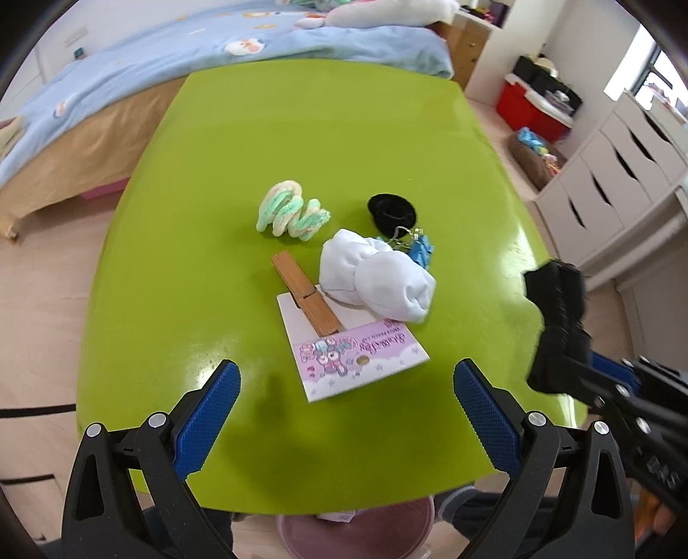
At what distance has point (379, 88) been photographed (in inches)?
11.81

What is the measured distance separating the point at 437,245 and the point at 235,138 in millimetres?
221

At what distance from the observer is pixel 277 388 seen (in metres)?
0.142

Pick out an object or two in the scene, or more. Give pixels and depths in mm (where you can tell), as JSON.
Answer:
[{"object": "wooden clothespin", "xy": [305, 294], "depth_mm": 152}, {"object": "pink printed card", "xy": [361, 348], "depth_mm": 134}, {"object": "green-and-cream scrunchie", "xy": [293, 213], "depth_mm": 160}, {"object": "white balled cloth", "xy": [379, 275], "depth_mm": 133}, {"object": "black hair tie", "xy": [391, 210]}, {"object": "blue binder clip", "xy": [419, 251], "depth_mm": 181}]

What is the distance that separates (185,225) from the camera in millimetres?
175

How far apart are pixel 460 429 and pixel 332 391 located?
9.7 centimetres

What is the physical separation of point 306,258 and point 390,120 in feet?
0.710

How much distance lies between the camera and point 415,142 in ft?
0.827

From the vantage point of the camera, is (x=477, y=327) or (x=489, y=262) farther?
(x=489, y=262)

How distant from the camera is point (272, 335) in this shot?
0.505 feet

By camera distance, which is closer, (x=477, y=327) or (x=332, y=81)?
(x=477, y=327)

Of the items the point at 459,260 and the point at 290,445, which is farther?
the point at 459,260

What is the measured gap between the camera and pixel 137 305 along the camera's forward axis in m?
0.146

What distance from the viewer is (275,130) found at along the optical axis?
9.05 inches

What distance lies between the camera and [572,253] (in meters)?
0.701

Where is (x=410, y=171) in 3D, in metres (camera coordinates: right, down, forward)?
(0.061, -0.114, 0.229)

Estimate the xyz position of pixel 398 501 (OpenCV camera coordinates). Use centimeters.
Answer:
(3.1, 12.9, 12.3)

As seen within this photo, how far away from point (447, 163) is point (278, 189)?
0.192 m
